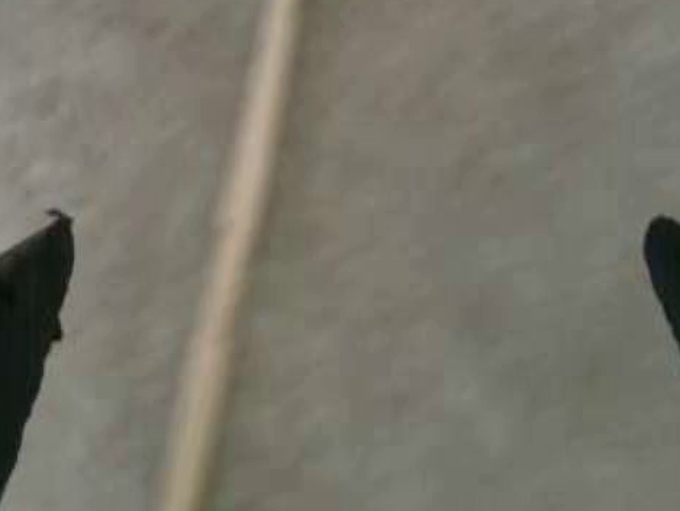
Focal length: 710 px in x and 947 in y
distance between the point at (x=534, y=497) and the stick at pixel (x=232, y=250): 14.1 centimetres
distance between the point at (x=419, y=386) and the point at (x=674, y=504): 9.8 centimetres
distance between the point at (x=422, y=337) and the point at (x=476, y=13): 10.2 centimetres
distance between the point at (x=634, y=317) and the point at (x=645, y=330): 0.5 centimetres
